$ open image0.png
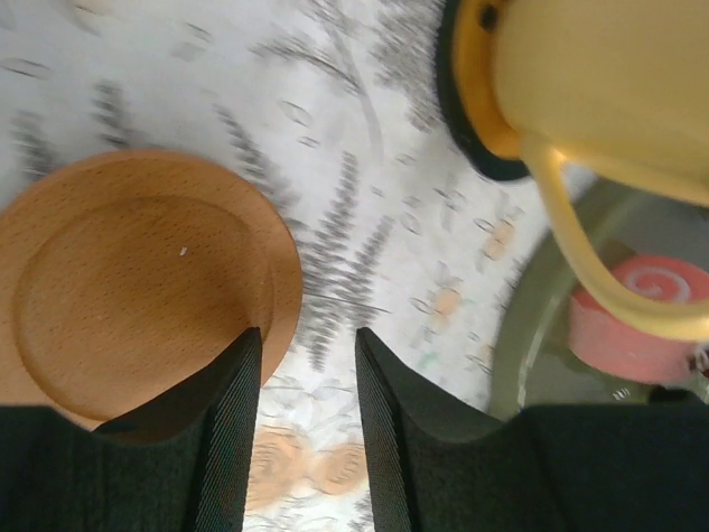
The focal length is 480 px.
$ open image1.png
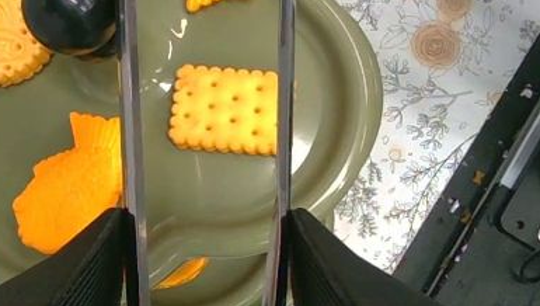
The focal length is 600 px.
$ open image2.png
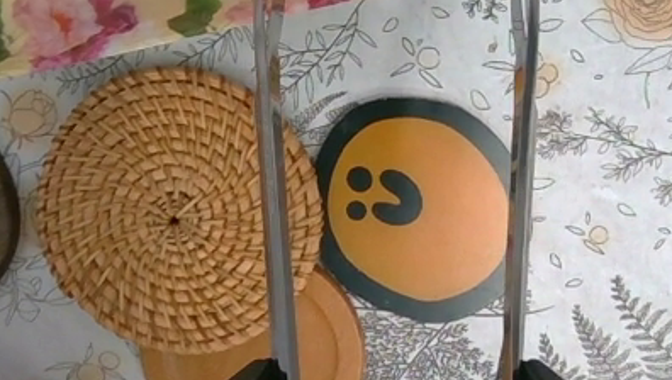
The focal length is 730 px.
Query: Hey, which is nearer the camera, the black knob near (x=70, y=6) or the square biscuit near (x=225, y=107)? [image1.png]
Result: Between the square biscuit near (x=225, y=107) and the black knob near (x=70, y=6), the nearer to the camera turns out to be the black knob.
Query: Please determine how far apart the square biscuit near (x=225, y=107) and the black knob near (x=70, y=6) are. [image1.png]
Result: Measured point to point, the square biscuit near (x=225, y=107) and the black knob near (x=70, y=6) are 8.1 cm apart.
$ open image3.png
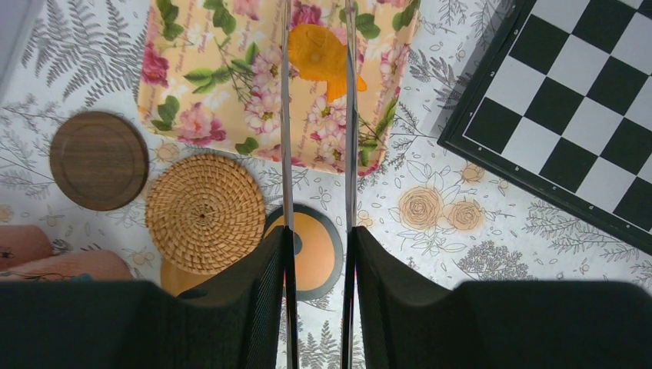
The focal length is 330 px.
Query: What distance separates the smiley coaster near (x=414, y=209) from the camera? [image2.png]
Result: The smiley coaster near (x=414, y=209) appears at a camera distance of 28.1 cm.
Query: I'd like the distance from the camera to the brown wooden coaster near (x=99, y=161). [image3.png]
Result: The brown wooden coaster near (x=99, y=161) lies at roughly 29.4 cm from the camera.
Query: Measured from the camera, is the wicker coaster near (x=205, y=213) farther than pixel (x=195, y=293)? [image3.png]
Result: Yes
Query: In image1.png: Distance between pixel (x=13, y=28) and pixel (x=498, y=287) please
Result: Taking depth into account, pixel (x=13, y=28) and pixel (x=498, y=287) are 38.9 cm apart.
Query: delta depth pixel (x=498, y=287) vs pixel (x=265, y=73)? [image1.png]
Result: The depth offset of pixel (x=498, y=287) relative to pixel (x=265, y=73) is 23.0 cm.
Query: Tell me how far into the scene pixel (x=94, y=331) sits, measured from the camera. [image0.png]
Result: Along the camera's viewing axis, pixel (x=94, y=331) is 12.5 cm out.
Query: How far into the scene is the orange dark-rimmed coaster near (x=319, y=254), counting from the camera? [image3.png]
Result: The orange dark-rimmed coaster near (x=319, y=254) lies at roughly 30.5 cm from the camera.
